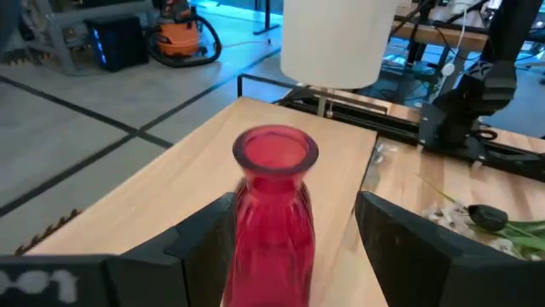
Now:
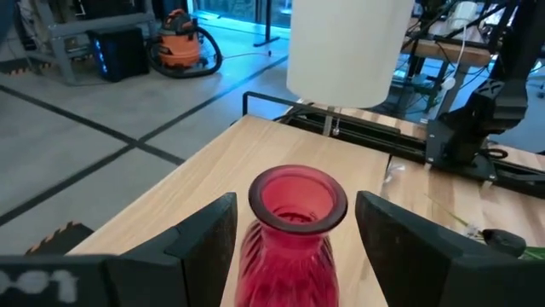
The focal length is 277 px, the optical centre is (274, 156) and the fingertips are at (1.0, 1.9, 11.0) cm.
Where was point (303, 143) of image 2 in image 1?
[295, 122]
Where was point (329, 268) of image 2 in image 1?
[307, 218]
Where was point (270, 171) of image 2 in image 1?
[252, 130]
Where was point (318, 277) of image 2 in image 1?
[296, 226]
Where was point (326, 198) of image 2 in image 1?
[301, 151]
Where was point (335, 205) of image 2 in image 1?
[308, 153]
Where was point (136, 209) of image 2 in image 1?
[127, 189]
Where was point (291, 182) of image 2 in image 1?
[271, 140]
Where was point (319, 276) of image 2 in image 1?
[297, 225]
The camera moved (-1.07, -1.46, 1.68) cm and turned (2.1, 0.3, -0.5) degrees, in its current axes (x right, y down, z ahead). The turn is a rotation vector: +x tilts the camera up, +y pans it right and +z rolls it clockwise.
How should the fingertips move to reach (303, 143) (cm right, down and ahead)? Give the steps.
In image 1: (295, 122)
Lens distortion: small
Corrected for the turn = (295, 122) rotated by (-2.1, -0.3, 0.5) degrees = (294, 132)
Shift in y = 132 - 143 = -11 px
Pixels from centre = 132 - 156 = -24 px
Depth = (focal length * move down - pixels from centre * move ahead) / shift = (277 * (-1.46) - (-24) * 1.68) / (-11) = (-404.42 - (-40.32)) / (-11) = -364.1 / (-11) = 33.1 cm
Right of the camera = (x - centre x) * depth / focal length = (303 - 274) * 33.1 / 277 = 3.5 cm
Down from the camera = (y - centre y) * depth / focal length = (143 - 156) * 33.1 / 277 = -1.6 cm
Offset = (right, down, depth) - fingertips = (3.5, -1.6, 33.1) - (1.0, 1.9, 11.0) = (2.5, -3.5, 22.1) cm
Would the fingertips close on that exact spot? no
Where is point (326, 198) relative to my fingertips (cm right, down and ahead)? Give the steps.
In image 1: (301, 151)
Lens distortion: small
Corrected for the turn = (301, 151) rotated by (-2.1, -0.3, 0.5) degrees = (300, 161)
Shift in y = 161 - 198 = -37 px
Pixels from centre = 161 - 156 = 5 px
Depth = (focal length * move down - pixels from centre * move ahead) / shift = (277 * (-1.46) - 5 * 1.68) / (-37) = (-404.42 - 8.4) / (-37) = -412.82 / (-37) = 11.2 cm
Right of the camera = (x - centre x) * depth / focal length = (326 - 274) * 11.2 / 277 = 2.1 cm
Down from the camera = (y - centre y) * depth / focal length = (198 - 156) * 11.2 / 277 = 1.7 cm
Offset = (right, down, depth) - fingertips = (2.1, 1.7, 11.2) - (1.0, 1.9, 11.0) = (1.1, -0.2, 0.2) cm
Would the fingertips close on that exact spot? yes
